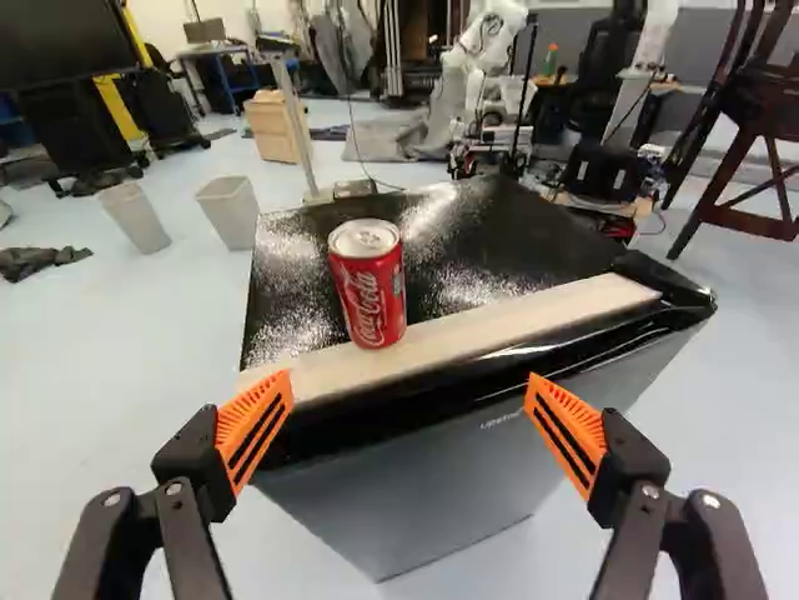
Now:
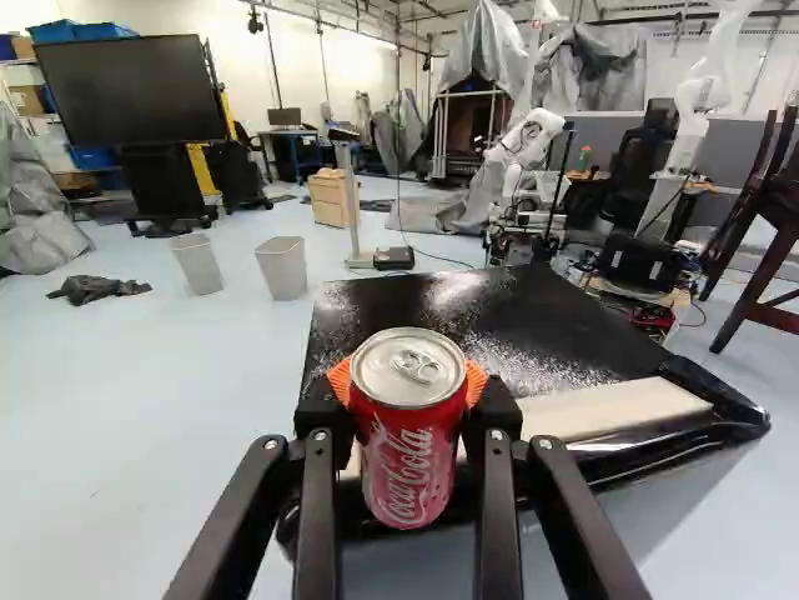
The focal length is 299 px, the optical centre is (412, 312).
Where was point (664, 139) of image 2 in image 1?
[632, 31]
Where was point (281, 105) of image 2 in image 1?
[198, 17]
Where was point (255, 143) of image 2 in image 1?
[175, 68]
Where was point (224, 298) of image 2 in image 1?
[173, 254]
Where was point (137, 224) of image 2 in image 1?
[60, 182]
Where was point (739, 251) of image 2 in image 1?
[701, 156]
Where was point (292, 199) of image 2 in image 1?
[231, 133]
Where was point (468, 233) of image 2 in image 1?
[433, 158]
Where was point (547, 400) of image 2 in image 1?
[504, 303]
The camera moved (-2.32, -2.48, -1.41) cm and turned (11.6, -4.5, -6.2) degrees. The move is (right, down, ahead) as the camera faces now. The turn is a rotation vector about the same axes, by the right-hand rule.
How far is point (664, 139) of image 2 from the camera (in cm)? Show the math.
Same point in image 1: (632, 31)
Lens distortion: too large to triangulate
Depth: about 185.5 cm
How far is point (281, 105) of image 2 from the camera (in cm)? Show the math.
Same point in image 1: (198, 17)
Lens distortion: too large to triangulate
Depth: about 580.0 cm
